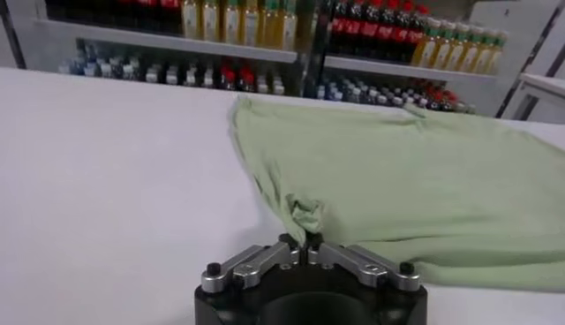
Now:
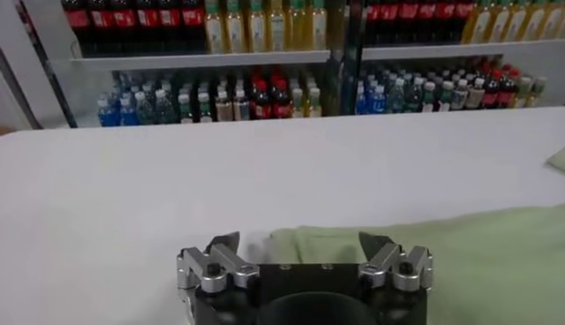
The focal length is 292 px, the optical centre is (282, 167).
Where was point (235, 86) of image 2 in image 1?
[204, 74]
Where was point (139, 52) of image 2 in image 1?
[111, 25]
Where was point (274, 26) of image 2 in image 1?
[248, 22]
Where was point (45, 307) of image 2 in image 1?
[26, 190]
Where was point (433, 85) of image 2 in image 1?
[384, 98]
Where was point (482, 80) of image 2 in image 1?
[426, 101]
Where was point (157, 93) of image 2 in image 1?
[125, 68]
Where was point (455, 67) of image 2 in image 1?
[405, 86]
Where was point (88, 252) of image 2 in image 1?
[64, 160]
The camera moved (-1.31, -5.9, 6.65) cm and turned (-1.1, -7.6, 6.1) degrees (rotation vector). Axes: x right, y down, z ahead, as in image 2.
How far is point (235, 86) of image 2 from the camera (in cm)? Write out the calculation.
In image 1: (204, 74)
Lens distortion: small
Without the rotation = (204, 74) rotated by (1.1, 7.6, -6.1) degrees = (234, 77)
Shift in y = 77 − 86 = -9 px, too small to triangulate
Depth by eye ≈ 116.7 cm
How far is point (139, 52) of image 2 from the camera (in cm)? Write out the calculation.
In image 1: (111, 25)
Lens distortion: small
Without the rotation = (111, 25) rotated by (1.1, 7.6, -6.1) degrees = (145, 44)
Shift in y = 44 − 52 = -8 px, too small to triangulate
Depth by eye ≈ 100.1 cm
